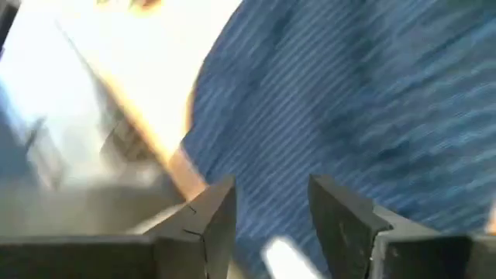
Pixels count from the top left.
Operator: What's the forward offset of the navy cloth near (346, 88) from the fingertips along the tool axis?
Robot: ~13.3 cm
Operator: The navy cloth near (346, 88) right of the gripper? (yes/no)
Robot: yes
